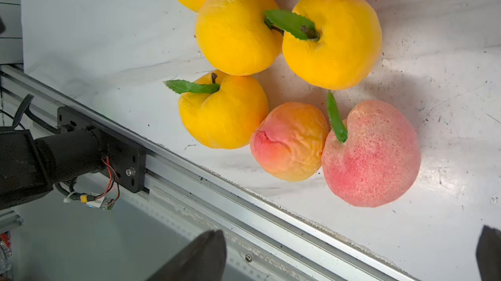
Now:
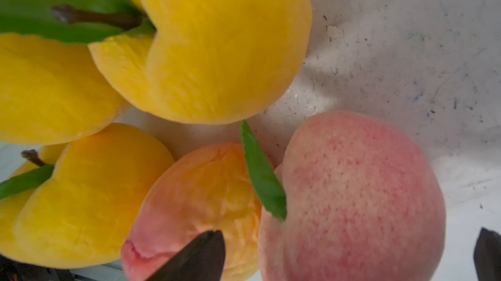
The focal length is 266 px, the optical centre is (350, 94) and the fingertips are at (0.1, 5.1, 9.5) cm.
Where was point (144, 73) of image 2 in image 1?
[309, 57]
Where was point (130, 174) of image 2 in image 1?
[256, 103]
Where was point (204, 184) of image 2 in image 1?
[301, 117]
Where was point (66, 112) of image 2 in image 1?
[252, 61]
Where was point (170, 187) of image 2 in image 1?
[285, 113]
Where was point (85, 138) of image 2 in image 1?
[239, 76]
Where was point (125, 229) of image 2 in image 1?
[246, 130]
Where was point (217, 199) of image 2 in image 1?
[306, 126]
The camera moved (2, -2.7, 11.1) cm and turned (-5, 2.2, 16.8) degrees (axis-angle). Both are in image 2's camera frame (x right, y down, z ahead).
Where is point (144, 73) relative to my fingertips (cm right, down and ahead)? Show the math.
Match in image 1: (309, 57)
Lens distortion: small
Without the rotation = (309, 57) rotated by (5, -2.2, -16.8) degrees = (285, 48)
Shift in x = 285 − 144 = 141 px
Pixels from centre = 285 − 350 = -65 px
Depth = (focal length × move right − pixels from centre × move ahead) ÷ shift = (266 × 2 − (-65) × 11.1) ÷ 141 = (532 − (-721.5)) ÷ 141 = 1253.5 ÷ 141 = 8.9 cm
Right of the camera = (x − centre x) × depth ÷ focal length = (144 − 350) × 8.9 ÷ 266 = -6.9 cm
Down from the camera = (y − centre y) × depth ÷ focal length = (73 − 94) × 8.9 ÷ 266 = -0.7 cm
Offset = (right, down, depth) − fingertips = (-6.9, -0.7, 8.9) − (0.1, 5.1, 9.5) = (-7.0, -5.8, -0.6) cm
Would the fingertips close on that exact spot? no
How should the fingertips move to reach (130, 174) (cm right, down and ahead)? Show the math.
Match in image 1: (256, 103)
Lens distortion: small
Without the rotation = (256, 103) rotated by (5, -2.2, -16.8) degrees = (248, 109)
Shift in x = 248 − 130 = 118 px
Pixels from centre = 248 − 350 = -102 px
Depth = (focal length × move right − pixels from centre × move ahead) ÷ shift = (266 × 2 − (-102) × 11.1) ÷ 118 = (532 − (-1132.2)) ÷ 118 = 1664.2 ÷ 118 = 14.1 cm
Right of the camera ≈ -11.7 cm
Down from the camera ≈ 4.0 cm
Offset = (right, down, depth) − fingertips = (-11.7, 4.0, 14.1) − (0.1, 5.1, 9.5) = (-11.8, -1.1, 4.6) cm
Would the fingertips close on that exact spot? no
